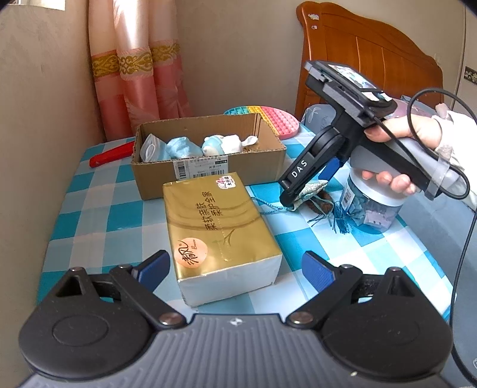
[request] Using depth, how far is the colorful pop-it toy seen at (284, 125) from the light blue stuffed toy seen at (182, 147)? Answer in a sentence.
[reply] That's roughly 31.6 cm.
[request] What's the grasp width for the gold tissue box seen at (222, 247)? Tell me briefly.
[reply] roughly 9.1 cm
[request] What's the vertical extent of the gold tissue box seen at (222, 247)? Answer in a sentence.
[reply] It's 6.2 cm tall.
